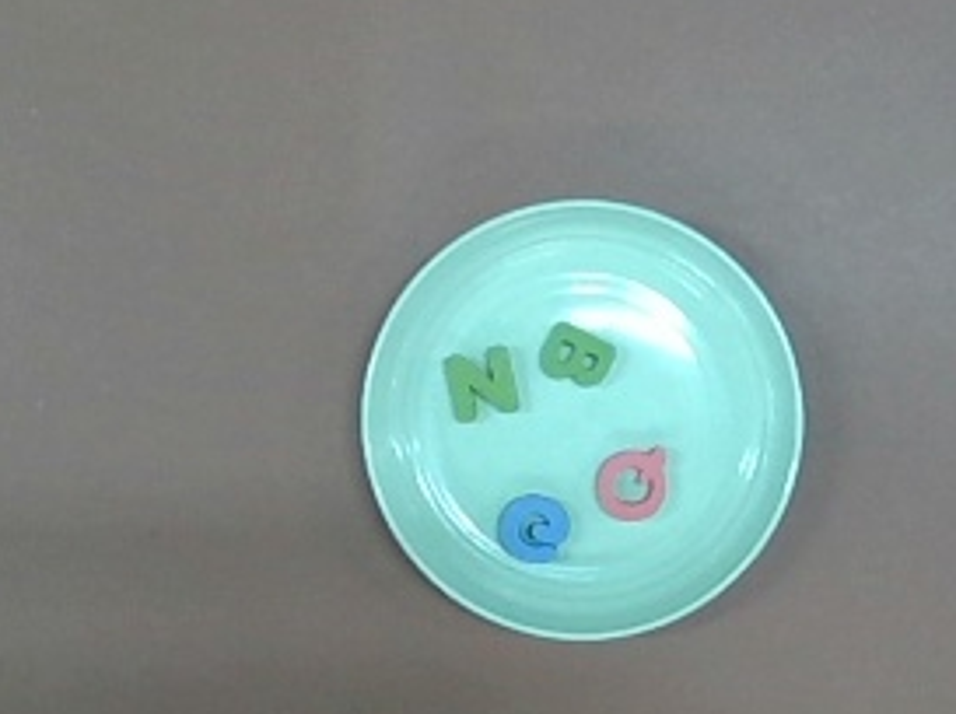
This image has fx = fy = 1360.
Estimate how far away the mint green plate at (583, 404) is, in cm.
61.5
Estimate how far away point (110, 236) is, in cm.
63.4
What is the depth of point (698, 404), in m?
0.629
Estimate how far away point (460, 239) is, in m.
0.630
